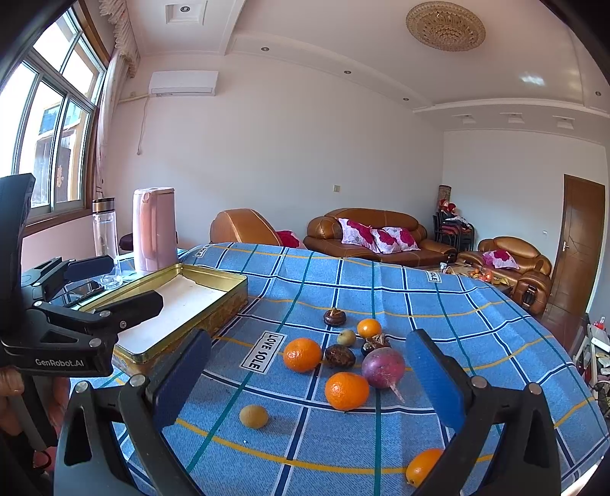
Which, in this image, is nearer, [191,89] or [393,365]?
[393,365]

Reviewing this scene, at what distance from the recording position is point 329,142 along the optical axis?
110.89 inches

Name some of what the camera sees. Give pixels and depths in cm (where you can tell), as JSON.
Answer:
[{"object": "wooden door", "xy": [579, 244]}, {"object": "purple round fruit", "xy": [381, 368], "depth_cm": 23.3}, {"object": "small yellowish fruit", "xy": [253, 416], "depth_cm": 18.2}, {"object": "orange", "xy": [423, 467]}]

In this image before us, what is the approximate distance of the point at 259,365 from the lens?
0.277m

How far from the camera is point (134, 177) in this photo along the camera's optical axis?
75.69 inches

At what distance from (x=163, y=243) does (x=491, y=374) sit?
0.747 metres

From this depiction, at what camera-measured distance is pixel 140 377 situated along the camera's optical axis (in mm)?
61

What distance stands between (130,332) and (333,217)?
2800mm

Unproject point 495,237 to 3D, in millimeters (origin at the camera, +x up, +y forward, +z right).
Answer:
(439, 3037, 3197)

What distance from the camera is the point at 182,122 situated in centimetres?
197.3

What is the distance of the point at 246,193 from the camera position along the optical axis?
2.566 metres

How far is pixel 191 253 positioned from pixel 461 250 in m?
3.969

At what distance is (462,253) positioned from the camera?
294.2 cm

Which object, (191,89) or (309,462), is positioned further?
(191,89)

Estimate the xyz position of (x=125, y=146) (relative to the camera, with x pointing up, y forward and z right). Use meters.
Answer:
(1.278, 1.748, -2.005)

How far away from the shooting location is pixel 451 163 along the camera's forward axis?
12.109 feet

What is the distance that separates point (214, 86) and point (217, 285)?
255.7 cm

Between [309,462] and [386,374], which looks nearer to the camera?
[309,462]
